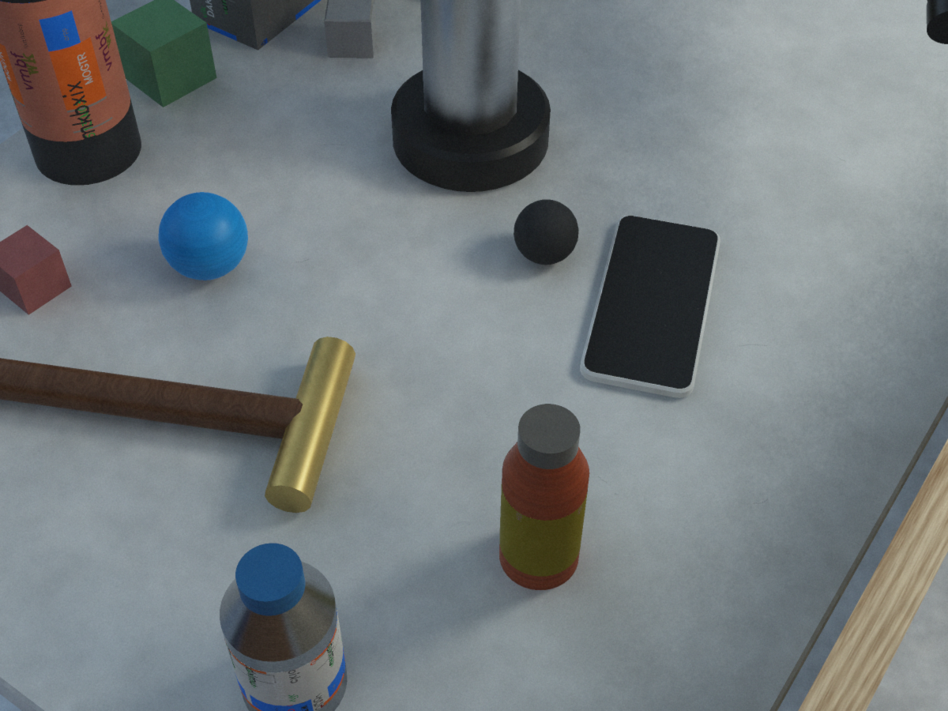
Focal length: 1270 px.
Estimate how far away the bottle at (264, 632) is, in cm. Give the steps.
Actual size: about 5.3 cm
Opposite edges: (224, 639), (338, 621)
Size in pixels = sqrt((338 - 224)^2 + (639 - 621)^2) = 115 px
Distance from the camera = focal length * actual size / size in pixels = 1270 * 5.3 / 115 = 58.5 cm
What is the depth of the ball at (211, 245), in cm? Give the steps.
Actual size: about 5.5 cm
Opposite edges: (171, 205), (234, 267)
Size in pixels = sqrt((234 - 171)^2 + (267 - 205)^2) = 88 px
Distance from the camera = focal length * actual size / size in pixels = 1270 * 5.5 / 88 = 79.4 cm
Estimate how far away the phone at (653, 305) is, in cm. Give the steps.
Actual size: about 7.0 cm
Opposite edges: (598, 296), (706, 315)
Size in pixels = sqrt((706 - 598)^2 + (315 - 296)^2) = 110 px
Distance from the camera = focal length * actual size / size in pixels = 1270 * 7.0 / 110 = 80.8 cm
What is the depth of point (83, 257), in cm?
84.9
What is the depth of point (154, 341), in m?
0.802
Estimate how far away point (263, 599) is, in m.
0.562
